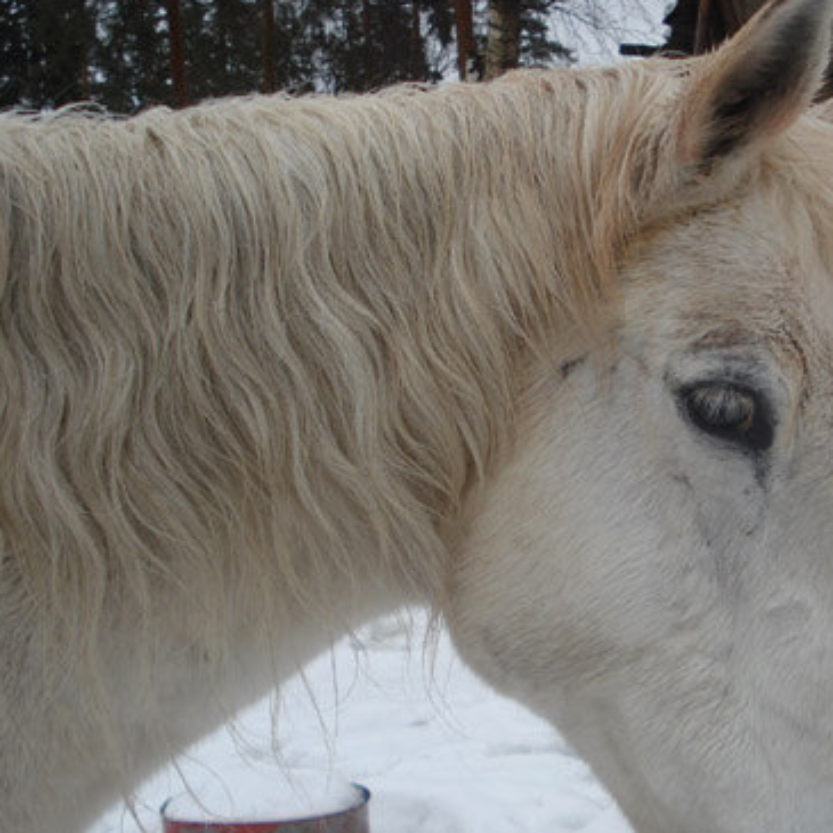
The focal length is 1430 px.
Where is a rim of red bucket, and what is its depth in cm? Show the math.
Pixel: (265, 822)
Edges: (160, 818), (368, 799)
Size in the image = sqrt((368 - 160)**2 + (818 - 799)**2) = 209 px
True size ~ 59.2 cm
Distance from the camera = focal length * true size / size in the image = 1430 * 59.2 / 209 = 405.1 cm
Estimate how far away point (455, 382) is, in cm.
232.0
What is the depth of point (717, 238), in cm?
232.3
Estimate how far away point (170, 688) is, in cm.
234.3
